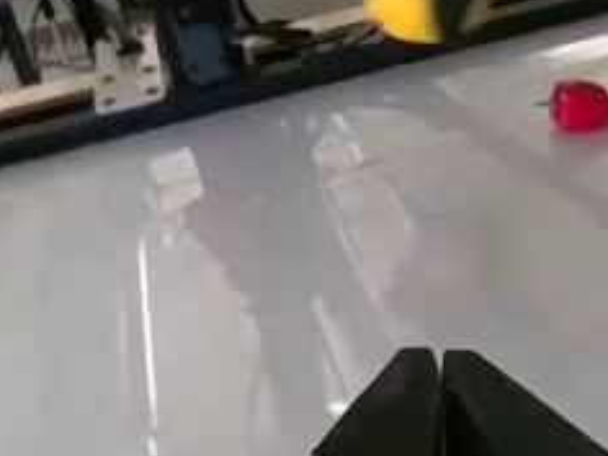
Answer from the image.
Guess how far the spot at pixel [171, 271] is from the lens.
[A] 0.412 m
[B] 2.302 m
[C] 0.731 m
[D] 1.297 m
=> A
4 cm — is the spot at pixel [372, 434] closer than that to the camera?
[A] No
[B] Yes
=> A
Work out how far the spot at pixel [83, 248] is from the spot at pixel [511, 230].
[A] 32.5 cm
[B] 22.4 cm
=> B
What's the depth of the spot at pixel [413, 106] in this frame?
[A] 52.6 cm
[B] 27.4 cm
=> A
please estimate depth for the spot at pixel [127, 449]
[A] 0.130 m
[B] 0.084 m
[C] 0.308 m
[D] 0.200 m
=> C
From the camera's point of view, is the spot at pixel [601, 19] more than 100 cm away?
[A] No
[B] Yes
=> A
